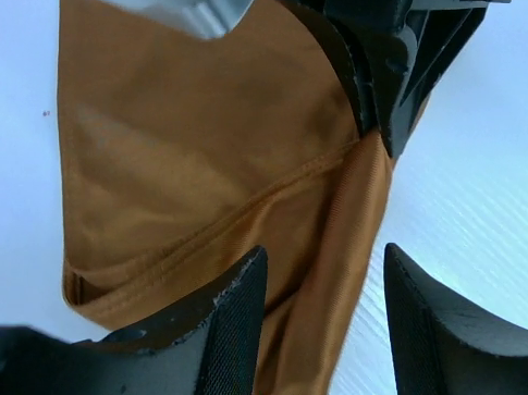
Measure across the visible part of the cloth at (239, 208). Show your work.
Real span ≈ 15.0 cm
Edges: (63, 191), (380, 223)
Span in the image = √((380 − 63)² + (223 − 191)²) = 319 px
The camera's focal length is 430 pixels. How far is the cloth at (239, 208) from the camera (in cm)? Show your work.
Depth = focal length × real span / span in the image = 430 × 15.0 / 319 = 20.2 cm
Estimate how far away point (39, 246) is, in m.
0.191
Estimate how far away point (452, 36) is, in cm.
18.6
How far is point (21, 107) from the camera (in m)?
0.204
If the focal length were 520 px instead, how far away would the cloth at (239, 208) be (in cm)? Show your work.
Depth = focal length × real span / span in the image = 520 × 15.0 / 319 = 24.5 cm
